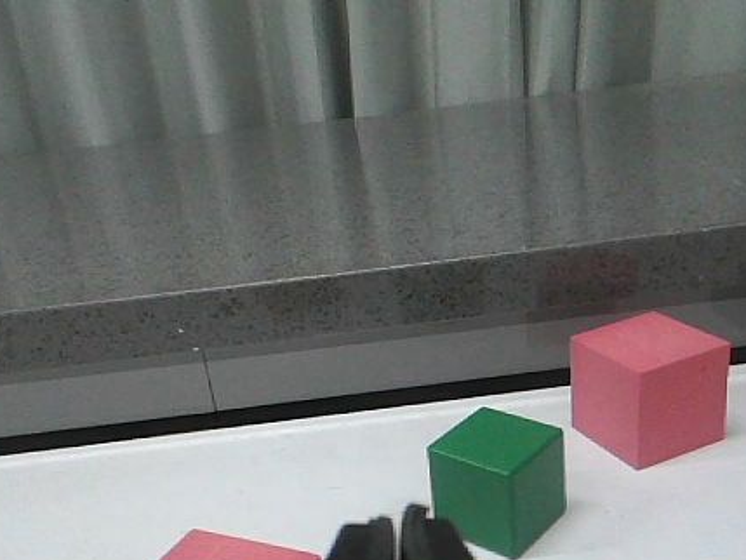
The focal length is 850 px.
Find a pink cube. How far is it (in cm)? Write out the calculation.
Location: (649, 374)
Edge pixels: (572, 389), (726, 389)
Size in pixels = 726 - 572 = 154 px
True size ≈ 8.2 cm
Distance = focal length * true size / size in pixels = 850 * 8.2 / 154 = 45.3 cm
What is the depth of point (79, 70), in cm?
104.8
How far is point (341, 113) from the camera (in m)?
1.116
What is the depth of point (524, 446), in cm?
40.3
